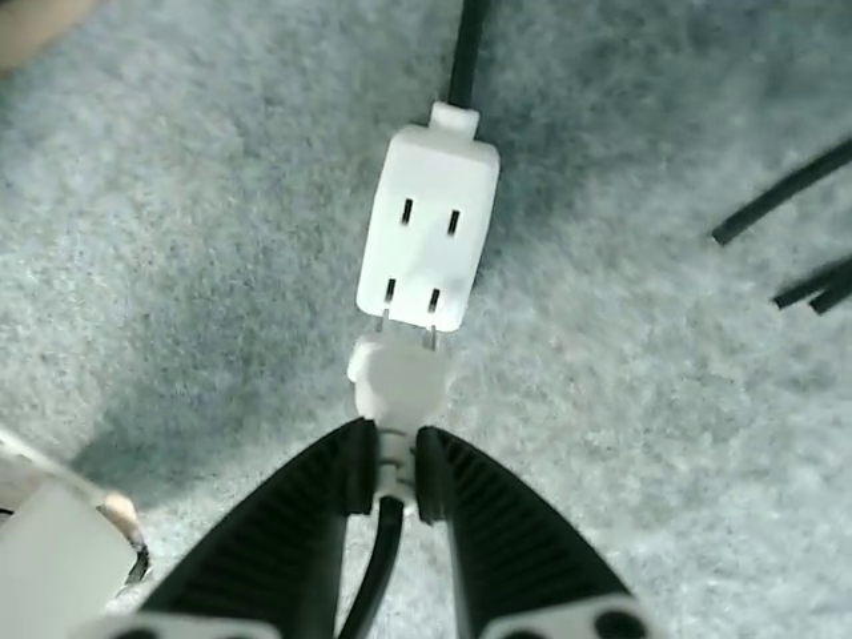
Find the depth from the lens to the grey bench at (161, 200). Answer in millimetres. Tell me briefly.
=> The depth of the grey bench at (161, 200) is 170mm.
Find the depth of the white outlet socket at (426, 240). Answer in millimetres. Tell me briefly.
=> The depth of the white outlet socket at (426, 240) is 149mm.
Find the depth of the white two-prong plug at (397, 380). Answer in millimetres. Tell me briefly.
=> The depth of the white two-prong plug at (397, 380) is 131mm.
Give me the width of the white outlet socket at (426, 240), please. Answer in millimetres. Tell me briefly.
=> For the white outlet socket at (426, 240), the width is 29mm.
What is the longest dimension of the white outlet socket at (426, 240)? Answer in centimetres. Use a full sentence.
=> Measured along its longest side, the white outlet socket at (426, 240) is about 5.5cm.
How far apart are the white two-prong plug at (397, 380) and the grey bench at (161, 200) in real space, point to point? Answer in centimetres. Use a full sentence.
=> Between the white two-prong plug at (397, 380) and the grey bench at (161, 200), the distance is 9.3cm.
